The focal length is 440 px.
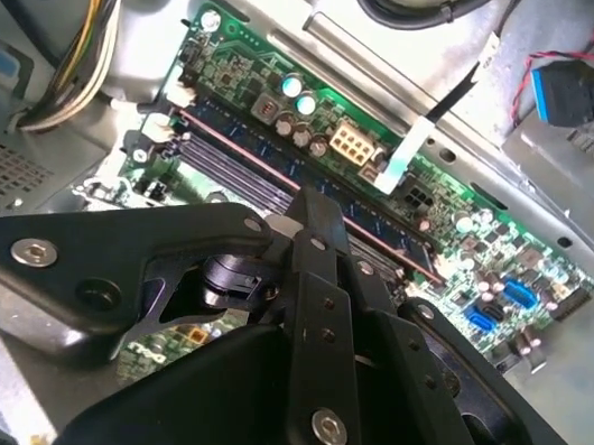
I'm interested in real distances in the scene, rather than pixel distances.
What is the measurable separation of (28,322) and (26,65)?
0.192m

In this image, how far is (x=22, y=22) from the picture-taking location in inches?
7.87

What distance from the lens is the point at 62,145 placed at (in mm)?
209

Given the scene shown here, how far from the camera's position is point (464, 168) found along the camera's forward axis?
0.722 feet

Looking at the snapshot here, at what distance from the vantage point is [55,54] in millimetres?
205

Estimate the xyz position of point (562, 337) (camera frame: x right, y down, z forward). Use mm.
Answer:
(146, 64, 240)

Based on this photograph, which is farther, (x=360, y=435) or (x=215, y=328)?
(x=215, y=328)

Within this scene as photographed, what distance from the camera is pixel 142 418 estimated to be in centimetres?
5.9

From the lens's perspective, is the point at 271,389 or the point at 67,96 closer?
the point at 271,389

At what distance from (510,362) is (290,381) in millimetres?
234

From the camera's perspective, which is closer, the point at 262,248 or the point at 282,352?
the point at 282,352

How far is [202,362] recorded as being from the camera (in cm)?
7.3

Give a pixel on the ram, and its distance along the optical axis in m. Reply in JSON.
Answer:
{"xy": [278, 165], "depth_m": 0.187}

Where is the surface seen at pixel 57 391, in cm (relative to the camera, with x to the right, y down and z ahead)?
(-3.4, 2.4, 6.3)

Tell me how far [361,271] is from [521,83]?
13.2 cm

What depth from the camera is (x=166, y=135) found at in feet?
0.647

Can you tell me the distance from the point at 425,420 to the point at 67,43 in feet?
0.707

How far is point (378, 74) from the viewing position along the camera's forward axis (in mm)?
206
